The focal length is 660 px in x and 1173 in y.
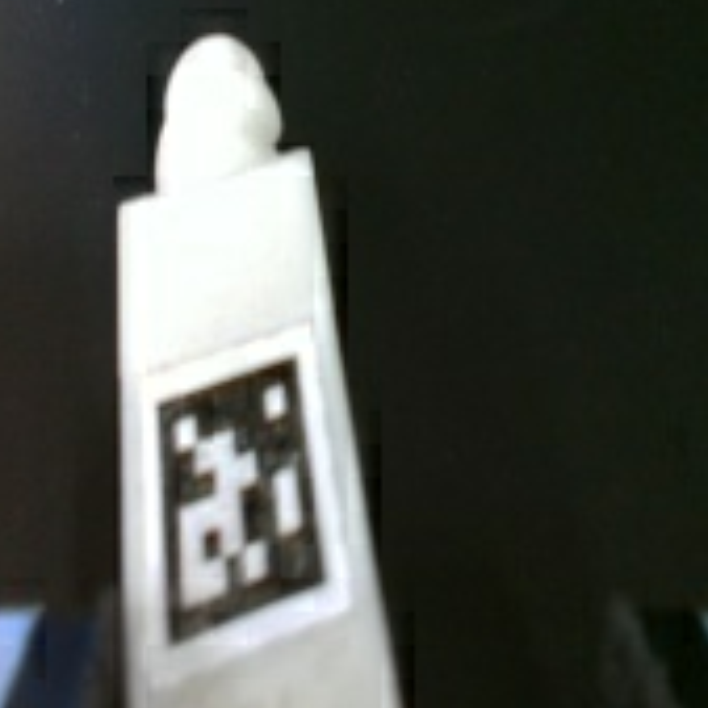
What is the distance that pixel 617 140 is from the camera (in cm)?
14.6

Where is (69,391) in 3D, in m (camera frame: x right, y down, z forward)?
(-0.055, 0.004, 0.127)

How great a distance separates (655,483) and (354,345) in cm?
5.5

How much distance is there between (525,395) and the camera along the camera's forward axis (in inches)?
4.94

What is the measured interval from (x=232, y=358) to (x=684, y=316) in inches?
3.49

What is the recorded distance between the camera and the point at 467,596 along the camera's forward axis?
113 mm

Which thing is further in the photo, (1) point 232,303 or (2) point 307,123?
(2) point 307,123

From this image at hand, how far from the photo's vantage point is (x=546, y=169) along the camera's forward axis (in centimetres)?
14.4

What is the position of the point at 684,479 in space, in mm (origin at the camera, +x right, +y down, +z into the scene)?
(58, 12, 120)

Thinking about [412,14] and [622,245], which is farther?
[412,14]

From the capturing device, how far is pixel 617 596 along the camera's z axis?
0.370ft

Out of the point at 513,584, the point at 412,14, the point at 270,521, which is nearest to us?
the point at 270,521

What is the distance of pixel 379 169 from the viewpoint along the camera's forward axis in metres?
0.145

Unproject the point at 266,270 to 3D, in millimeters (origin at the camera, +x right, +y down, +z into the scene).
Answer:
(-13, -7, 99)

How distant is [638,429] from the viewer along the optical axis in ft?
0.403

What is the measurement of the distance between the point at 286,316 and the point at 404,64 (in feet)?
0.235

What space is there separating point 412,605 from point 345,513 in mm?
27

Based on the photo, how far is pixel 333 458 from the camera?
0.092 meters

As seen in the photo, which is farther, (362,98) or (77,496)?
(362,98)

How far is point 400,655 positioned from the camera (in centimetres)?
11.0

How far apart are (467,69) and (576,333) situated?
4.6cm

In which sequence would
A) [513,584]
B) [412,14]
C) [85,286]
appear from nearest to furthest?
[513,584]
[85,286]
[412,14]

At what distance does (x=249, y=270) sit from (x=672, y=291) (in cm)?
8.5
